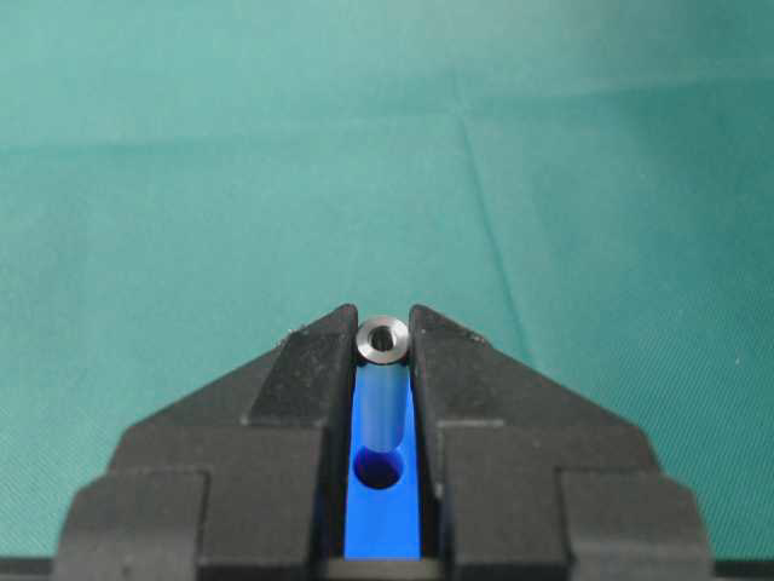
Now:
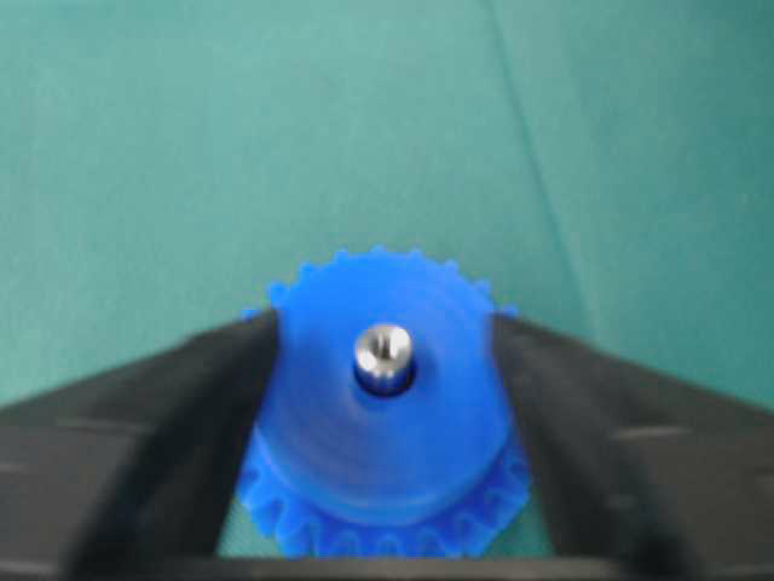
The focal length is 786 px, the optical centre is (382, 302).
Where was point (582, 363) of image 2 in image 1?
on the gripper
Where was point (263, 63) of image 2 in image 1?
[276, 196]
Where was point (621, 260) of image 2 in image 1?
[576, 365]
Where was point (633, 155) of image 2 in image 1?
[587, 274]
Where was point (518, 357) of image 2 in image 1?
on the gripper
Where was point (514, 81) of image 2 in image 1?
[487, 211]
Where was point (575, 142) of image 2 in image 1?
[538, 263]
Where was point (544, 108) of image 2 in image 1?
[513, 233]
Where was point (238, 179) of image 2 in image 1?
[256, 296]
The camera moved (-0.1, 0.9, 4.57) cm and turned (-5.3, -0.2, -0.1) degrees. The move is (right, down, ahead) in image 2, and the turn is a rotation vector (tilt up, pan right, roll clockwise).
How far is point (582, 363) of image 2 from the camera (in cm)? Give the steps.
In image 1: it moves with the camera, so can't triangulate
Depth by eye ~ 11.8 cm
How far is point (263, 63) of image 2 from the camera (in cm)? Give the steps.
In image 1: (276, 196)
Lens distortion: small
With the camera's turn undone = (276, 196) rotated by (5.3, 0.2, 0.1) degrees = (277, 121)
Shift in y = 121 - 63 = 58 px
Pixels from centre = 121 - 302 = -181 px
Depth = (focal length * move down - pixels from centre * move ahead) / shift = (786 * 0.9 - (-181) * 4.57) / 58 = (707.4 - (-827.17)) / 58 = 1534.57 / 58 = 26.5 cm
